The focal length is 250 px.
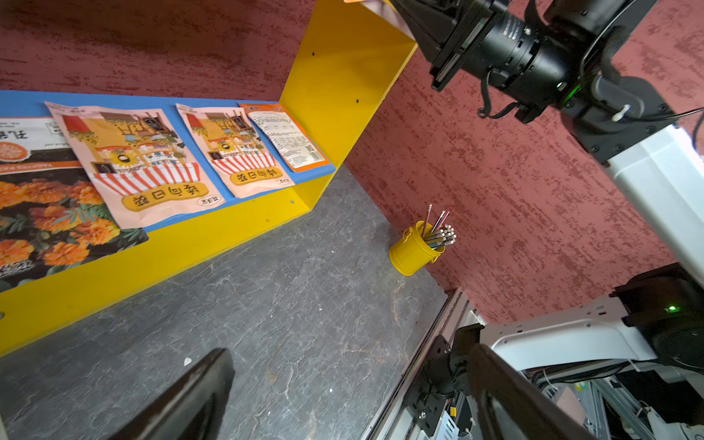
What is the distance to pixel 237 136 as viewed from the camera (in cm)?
41.0

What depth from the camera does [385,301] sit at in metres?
0.58

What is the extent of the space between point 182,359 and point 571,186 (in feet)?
2.61

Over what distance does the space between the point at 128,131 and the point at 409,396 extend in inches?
22.97

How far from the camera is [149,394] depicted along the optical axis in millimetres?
289

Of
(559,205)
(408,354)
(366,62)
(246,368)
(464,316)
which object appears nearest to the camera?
(246,368)

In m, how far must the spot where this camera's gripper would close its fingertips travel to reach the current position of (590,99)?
0.30

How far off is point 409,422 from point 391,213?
544mm

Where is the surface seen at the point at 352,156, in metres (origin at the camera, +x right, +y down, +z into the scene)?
(0.013, -0.210, 0.891)

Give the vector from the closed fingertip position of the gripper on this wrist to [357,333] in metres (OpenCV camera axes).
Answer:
(0.016, 0.162, 0.395)

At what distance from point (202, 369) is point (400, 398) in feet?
1.57

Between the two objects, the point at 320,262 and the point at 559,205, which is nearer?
the point at 320,262

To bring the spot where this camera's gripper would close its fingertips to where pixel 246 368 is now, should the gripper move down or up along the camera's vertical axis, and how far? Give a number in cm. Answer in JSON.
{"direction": "down", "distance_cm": 15.2}

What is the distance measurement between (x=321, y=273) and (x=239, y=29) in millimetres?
527

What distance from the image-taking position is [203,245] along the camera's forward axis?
417 millimetres

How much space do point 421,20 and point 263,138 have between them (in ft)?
1.01

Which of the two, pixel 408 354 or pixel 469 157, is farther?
pixel 469 157

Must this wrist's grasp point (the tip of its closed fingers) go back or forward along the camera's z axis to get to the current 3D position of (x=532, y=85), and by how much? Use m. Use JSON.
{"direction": "forward", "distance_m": 0.154}

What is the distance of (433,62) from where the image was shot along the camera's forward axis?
0.26 m

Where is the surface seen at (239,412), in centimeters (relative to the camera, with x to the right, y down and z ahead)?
(-14.4, 23.8, 32.4)

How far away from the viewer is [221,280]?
0.41 m

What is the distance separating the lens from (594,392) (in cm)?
82.9

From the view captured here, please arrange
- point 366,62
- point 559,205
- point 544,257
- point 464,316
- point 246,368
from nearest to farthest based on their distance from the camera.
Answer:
point 246,368 < point 366,62 < point 559,205 < point 544,257 < point 464,316

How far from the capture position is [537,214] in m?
0.61

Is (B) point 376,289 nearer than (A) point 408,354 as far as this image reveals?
No

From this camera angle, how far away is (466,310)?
2.364ft

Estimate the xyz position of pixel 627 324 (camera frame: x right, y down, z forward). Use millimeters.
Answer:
(333, 119, 295)
